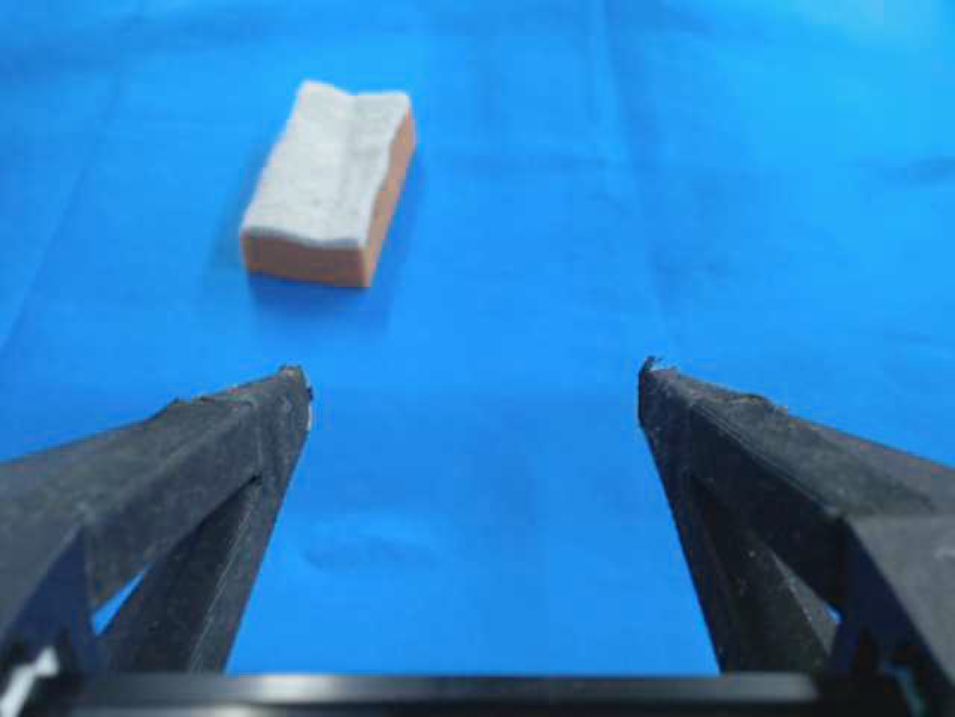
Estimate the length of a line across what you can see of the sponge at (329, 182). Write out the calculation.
Real size ≈ 6.1 cm
Edge pixels: (267, 163), (395, 204)
Size in pixels = √((395 − 267)² + (204 − 163)²) = 134 px
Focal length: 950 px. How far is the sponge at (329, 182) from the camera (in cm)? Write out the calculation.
Depth = focal length × real size / size in pixels = 950 × 6.1 / 134 = 43.2 cm
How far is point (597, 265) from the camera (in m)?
0.429
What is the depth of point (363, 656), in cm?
31.1
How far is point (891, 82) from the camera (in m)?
0.528
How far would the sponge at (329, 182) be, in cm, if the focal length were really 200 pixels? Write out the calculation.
Depth = focal length × real size / size in pixels = 200 × 6.1 / 134 = 9.1 cm
